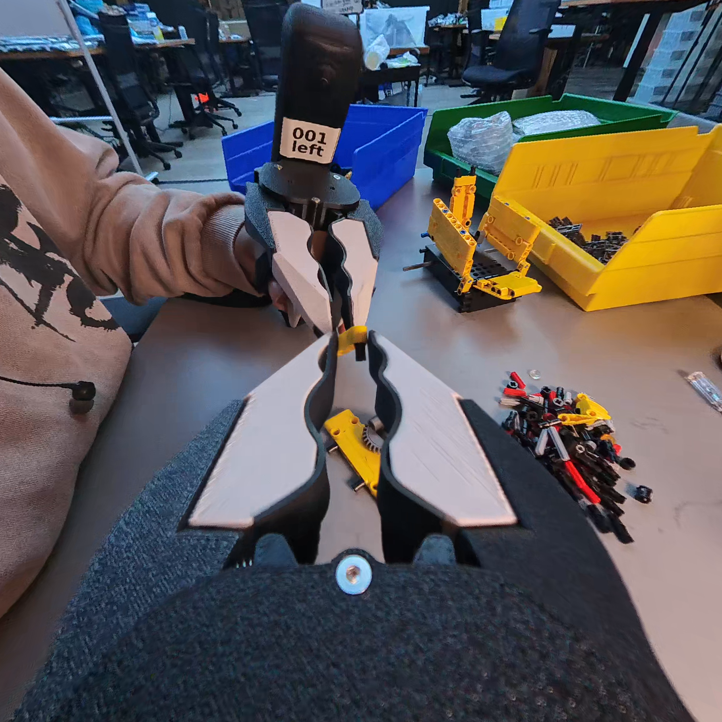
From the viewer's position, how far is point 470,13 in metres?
3.207

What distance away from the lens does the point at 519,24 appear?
2.838 m

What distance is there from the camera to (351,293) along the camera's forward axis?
0.591 ft

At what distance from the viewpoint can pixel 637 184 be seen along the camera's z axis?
17.34 inches

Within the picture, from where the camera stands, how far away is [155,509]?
6.4 cm

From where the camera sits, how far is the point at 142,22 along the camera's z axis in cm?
337.9

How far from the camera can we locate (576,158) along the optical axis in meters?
0.405

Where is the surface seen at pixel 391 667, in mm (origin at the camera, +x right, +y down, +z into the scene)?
(4, 41, 41)

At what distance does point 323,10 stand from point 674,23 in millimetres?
6480

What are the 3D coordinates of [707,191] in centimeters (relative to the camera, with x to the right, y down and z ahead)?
(45.1, -21.9, 42.9)

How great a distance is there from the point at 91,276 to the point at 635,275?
0.529m

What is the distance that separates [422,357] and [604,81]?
619.5cm

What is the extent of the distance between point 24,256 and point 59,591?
8.19 inches

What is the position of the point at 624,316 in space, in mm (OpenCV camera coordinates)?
(258, -43, 319)

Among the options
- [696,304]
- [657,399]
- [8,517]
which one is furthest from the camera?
[696,304]

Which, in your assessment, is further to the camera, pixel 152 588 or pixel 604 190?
pixel 604 190

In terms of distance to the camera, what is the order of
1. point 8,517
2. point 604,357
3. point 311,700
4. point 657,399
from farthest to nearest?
point 604,357 → point 657,399 → point 8,517 → point 311,700

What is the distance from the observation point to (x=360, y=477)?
0.212 meters

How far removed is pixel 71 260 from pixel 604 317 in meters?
0.526

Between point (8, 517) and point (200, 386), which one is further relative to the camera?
point (200, 386)

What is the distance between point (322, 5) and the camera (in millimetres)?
1702

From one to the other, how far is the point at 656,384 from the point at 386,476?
0.297m

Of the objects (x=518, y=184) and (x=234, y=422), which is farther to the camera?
(x=518, y=184)
